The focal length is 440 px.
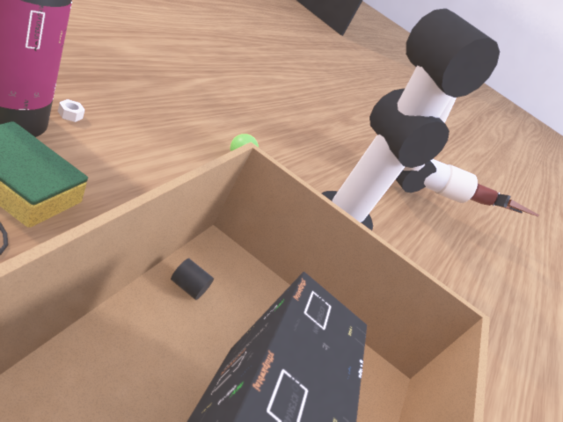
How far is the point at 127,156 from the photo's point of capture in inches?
22.06

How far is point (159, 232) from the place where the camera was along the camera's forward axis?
0.396m

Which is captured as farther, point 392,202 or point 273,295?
point 392,202

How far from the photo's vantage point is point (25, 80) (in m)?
0.450

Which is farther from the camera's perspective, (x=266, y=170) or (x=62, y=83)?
(x=62, y=83)

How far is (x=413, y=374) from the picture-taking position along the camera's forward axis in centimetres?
48.8

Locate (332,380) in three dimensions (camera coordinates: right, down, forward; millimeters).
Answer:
(30, 99, 260)

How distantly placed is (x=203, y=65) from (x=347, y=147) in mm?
331

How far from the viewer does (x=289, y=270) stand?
0.508m

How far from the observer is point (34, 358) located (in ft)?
1.077

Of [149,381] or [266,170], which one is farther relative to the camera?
[266,170]

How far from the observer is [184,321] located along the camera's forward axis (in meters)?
0.412

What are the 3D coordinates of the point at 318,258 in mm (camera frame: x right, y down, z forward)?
(40, 53, 486)

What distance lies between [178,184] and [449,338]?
311 mm

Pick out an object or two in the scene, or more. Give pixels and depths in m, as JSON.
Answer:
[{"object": "sponge", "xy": [35, 178], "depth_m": 0.414}, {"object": "nut", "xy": [70, 110], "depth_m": 0.553}, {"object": "cylinder", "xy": [192, 279], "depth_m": 0.423}]

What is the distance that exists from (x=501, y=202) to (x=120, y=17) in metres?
0.808

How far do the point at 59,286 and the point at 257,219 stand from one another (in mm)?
240

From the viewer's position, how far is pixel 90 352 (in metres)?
0.351
